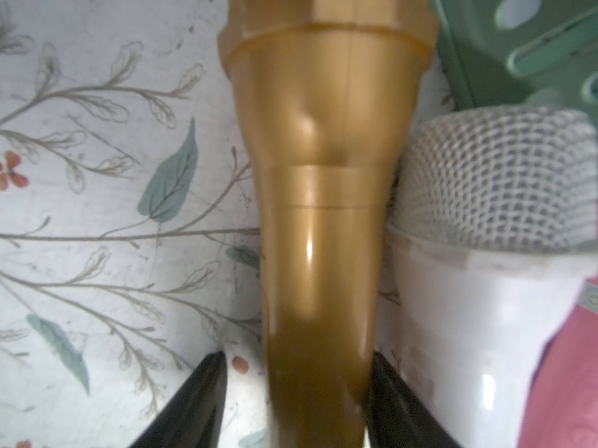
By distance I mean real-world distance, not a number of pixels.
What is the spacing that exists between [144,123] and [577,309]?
17.4cm

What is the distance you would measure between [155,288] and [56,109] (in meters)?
0.064

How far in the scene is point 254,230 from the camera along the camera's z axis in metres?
0.093

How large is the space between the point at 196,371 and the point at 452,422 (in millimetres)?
79

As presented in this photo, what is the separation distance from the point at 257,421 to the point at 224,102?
0.120 metres

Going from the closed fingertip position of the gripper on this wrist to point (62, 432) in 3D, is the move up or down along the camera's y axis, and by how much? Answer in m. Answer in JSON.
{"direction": "down", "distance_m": 0.026}

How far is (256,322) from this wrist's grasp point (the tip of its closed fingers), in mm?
20

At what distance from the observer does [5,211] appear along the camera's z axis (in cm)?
8.0

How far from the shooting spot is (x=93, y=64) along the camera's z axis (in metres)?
0.077

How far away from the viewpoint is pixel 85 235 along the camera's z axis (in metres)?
0.085

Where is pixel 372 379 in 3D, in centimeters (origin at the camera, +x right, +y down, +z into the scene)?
(2.5, 4.9, 8.6)

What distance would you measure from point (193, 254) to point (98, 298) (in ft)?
0.124

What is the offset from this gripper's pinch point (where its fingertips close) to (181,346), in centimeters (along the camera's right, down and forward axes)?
(-4.3, -0.6, 0.1)

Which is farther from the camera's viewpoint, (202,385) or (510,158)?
(202,385)

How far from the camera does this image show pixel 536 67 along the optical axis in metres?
0.070

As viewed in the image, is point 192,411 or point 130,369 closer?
point 192,411

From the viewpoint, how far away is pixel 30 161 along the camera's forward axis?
7.9 centimetres

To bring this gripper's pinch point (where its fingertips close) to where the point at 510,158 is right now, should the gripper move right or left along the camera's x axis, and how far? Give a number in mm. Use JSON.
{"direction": "right", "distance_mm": 47}

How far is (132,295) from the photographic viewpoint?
0.297ft

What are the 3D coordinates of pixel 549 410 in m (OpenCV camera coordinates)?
(0.100, 0.070, 0.104)

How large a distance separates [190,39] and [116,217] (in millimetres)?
61

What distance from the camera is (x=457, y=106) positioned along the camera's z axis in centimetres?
9.5

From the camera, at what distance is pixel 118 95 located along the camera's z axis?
0.080 meters

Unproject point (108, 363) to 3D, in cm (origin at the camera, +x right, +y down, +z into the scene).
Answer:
(-7.3, 5.0, 9.3)
